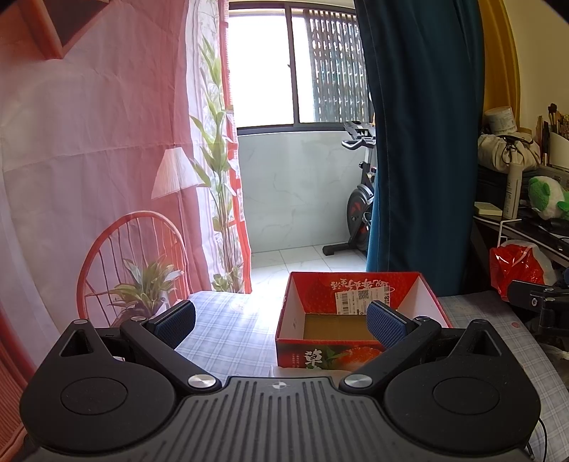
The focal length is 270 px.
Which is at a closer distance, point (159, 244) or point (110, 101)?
point (110, 101)

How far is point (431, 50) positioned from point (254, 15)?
6.988 feet

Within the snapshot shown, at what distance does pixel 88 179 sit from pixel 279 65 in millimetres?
2115

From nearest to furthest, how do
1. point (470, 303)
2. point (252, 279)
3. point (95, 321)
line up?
point (95, 321), point (470, 303), point (252, 279)

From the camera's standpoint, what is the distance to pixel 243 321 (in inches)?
25.33

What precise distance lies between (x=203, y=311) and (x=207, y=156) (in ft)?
1.674

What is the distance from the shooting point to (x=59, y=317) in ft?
1.039

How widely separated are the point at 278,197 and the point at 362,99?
125.4cm

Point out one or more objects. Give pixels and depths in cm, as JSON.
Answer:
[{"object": "red box", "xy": [356, 320], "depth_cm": 59.7}, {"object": "checked tablecloth", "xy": [228, 331], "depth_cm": 60.7}]

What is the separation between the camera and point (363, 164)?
5.893 feet

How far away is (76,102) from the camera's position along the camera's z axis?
1.046ft

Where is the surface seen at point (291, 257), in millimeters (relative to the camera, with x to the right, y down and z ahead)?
(88, 145, 2193)

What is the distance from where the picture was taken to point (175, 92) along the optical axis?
0.626 meters

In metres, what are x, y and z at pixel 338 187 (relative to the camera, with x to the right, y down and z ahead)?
(0.505, -0.447, 2.237)

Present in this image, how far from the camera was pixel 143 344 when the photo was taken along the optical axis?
74 mm

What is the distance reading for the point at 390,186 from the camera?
1.995 ft

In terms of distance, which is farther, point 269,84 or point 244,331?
point 269,84

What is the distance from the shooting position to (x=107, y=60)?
363 millimetres
